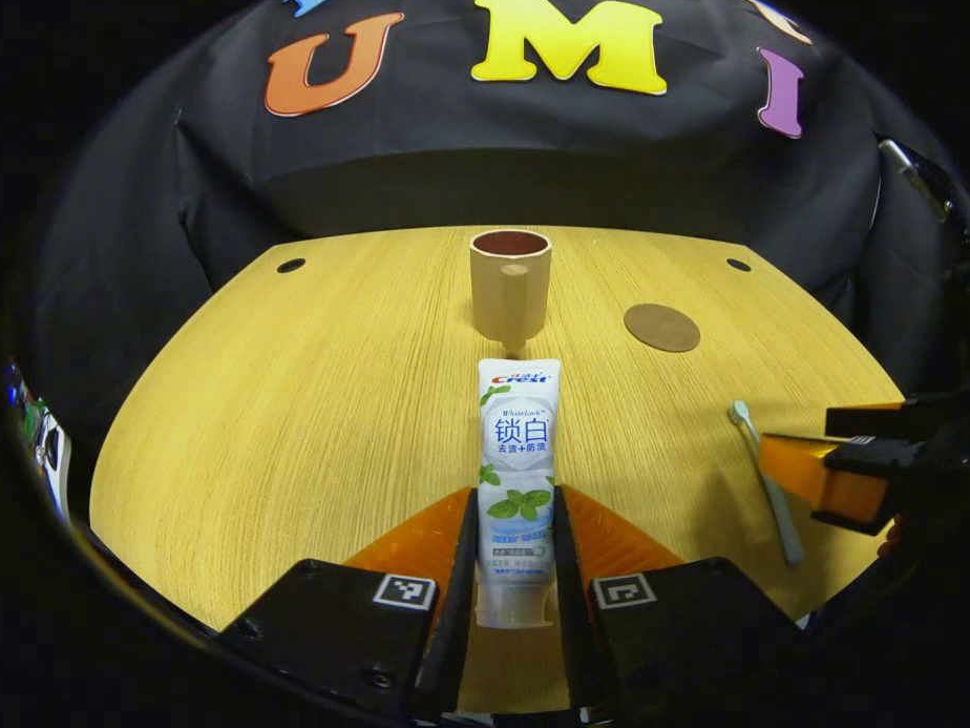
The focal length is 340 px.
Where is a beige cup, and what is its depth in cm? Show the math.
Position in the image: (517, 243)
Edge pixels: (472, 290), (546, 290)
Apparent span = 546 - 472 = 74 px
Physical span: about 6.5 cm
Depth = focal length * physical span / apparent span = 340 * 6.5 / 74 = 29.9 cm
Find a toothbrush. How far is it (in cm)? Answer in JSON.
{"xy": [782, 521], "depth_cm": 16.6}
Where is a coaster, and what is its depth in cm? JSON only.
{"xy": [661, 327], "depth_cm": 34.8}
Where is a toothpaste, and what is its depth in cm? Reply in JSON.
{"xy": [517, 382], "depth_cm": 14.2}
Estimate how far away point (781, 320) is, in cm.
37.8
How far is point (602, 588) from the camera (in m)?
0.063
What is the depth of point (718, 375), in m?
0.295
